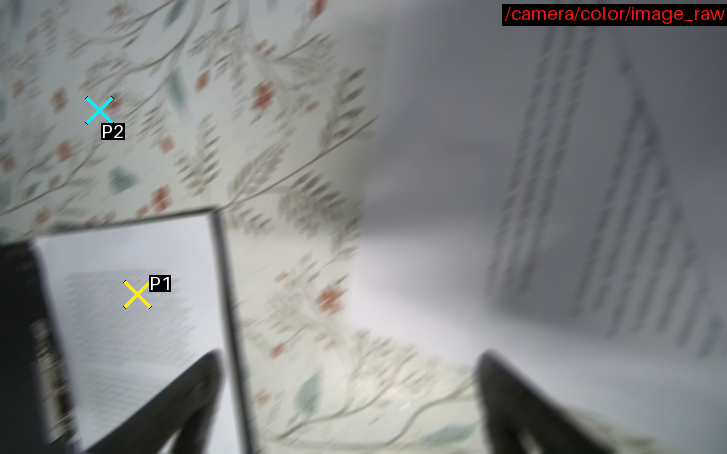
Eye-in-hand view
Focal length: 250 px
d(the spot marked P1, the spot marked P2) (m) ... 0.139
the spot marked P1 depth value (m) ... 0.199
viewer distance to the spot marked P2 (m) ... 0.199
